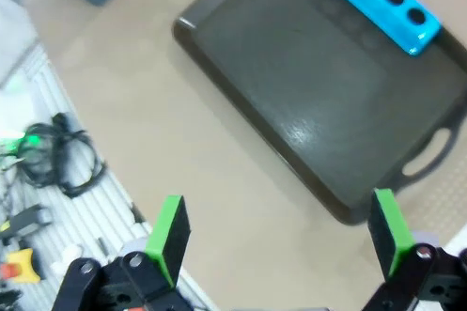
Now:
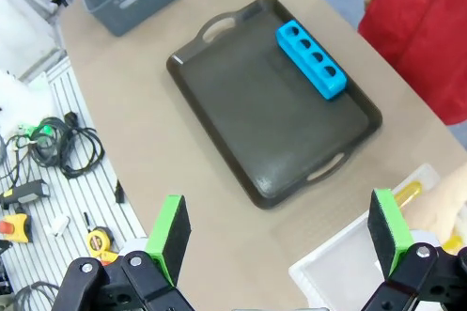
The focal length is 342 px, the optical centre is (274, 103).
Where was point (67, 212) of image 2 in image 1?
[78, 240]
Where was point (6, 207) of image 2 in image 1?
[6, 242]
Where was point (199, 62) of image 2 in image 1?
[218, 22]
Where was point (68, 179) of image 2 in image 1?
[71, 199]
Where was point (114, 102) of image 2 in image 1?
[107, 97]
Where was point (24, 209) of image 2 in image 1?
[28, 241]
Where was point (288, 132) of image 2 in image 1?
[367, 108]
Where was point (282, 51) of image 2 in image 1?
out of view
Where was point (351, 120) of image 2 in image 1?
[447, 81]
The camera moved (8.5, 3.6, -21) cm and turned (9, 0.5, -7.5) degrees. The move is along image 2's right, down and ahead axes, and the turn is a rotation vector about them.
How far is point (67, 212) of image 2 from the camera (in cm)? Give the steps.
In image 1: (78, 240)
Lens distortion: too large to triangulate
Estimated depth: about 77.3 cm
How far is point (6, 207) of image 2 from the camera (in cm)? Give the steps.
In image 1: (6, 242)
Lens distortion: too large to triangulate
Estimated depth: about 75.7 cm
